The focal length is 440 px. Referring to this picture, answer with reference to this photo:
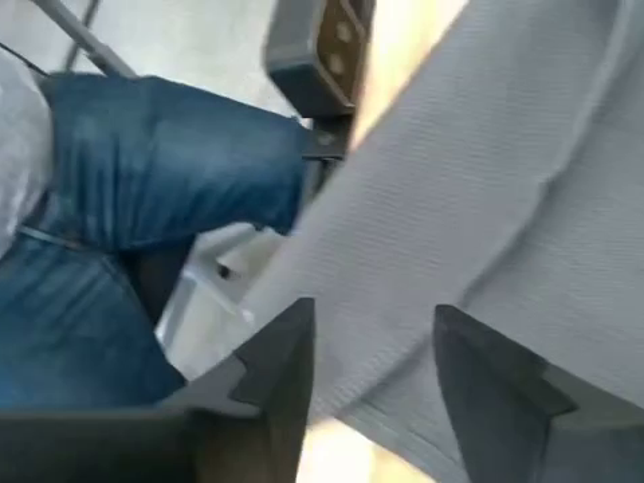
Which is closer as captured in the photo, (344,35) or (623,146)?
(623,146)

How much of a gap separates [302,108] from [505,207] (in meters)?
0.107

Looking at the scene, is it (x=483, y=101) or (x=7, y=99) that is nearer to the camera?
(x=483, y=101)

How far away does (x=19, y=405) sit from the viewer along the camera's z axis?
53.4cm

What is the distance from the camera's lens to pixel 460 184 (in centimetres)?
19.2

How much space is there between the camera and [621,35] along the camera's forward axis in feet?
0.590

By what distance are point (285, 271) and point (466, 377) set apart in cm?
13.9

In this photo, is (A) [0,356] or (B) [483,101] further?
(A) [0,356]

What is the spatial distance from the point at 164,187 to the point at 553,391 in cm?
62.0

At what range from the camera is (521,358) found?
0.074 metres

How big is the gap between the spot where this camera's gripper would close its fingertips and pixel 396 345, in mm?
81

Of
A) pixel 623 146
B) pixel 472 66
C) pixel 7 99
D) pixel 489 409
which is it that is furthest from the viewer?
pixel 7 99

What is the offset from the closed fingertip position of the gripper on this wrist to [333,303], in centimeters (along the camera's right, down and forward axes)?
(-0.9, 1.0, 9.2)

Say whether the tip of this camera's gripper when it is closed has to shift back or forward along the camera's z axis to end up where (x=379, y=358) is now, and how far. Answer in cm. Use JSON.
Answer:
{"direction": "forward", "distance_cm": 7.7}

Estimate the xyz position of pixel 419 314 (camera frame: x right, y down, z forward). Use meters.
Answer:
(0.041, 0.031, 0.183)

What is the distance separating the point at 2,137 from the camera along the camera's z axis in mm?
524

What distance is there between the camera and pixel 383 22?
23.6cm

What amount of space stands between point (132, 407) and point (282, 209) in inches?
13.27

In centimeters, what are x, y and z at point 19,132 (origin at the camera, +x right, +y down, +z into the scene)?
(-36.9, -13.3, 54.2)

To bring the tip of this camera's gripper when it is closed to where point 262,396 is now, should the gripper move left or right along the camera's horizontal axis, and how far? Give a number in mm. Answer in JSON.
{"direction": "left", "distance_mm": 23}

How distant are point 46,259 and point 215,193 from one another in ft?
0.773

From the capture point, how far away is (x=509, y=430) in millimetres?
69

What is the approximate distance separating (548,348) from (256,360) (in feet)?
0.428

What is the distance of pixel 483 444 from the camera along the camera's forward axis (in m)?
0.078

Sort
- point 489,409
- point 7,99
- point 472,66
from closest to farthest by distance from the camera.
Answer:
point 489,409 → point 472,66 → point 7,99

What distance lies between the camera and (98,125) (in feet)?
1.946

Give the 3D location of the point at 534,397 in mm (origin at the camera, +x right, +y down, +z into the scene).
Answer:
(31, 23, 62)
